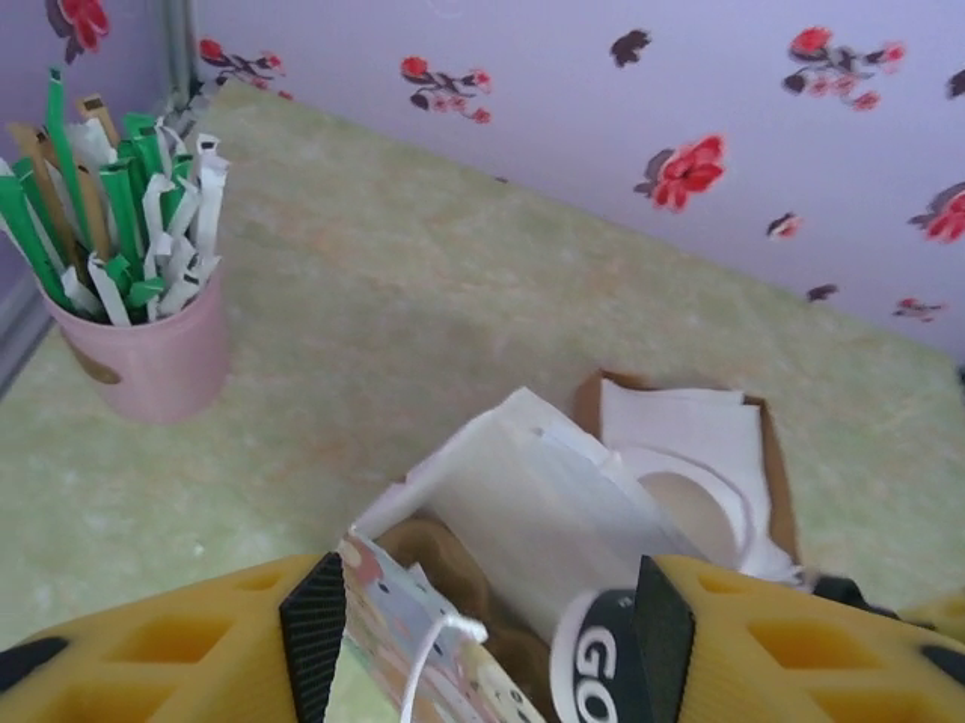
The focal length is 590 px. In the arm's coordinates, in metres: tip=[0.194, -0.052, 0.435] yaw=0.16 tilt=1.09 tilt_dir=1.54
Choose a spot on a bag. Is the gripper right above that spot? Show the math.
Bag: at (554, 523)
Spot straight below the gripper: (294, 678)
Gap right in the picture ≈ 0.122 m
Gap up in the picture ≈ 0.077 m
Picture right, in the arm's axes = (cos(yaw), sin(yaw)) = (cos(0.16), sin(0.16)) = (0.987, 0.159)
Picture up, in the arm's axes = (-sin(yaw), cos(yaw)) = (-0.159, 0.987)
Move = gap right * picture right + gap up * picture up = 0.122 * (0.987, 0.159) + 0.077 * (-0.159, 0.987) = (0.108, 0.095) m
Goal = tip + move = (0.194, -0.052) + (0.108, 0.095) = (0.302, 0.043) m
Distance to move = sqrt(0.108^2 + 0.095^2) = 0.144 m
Lined up (within 0.02 m)? 0.144 >= 0.02, so no
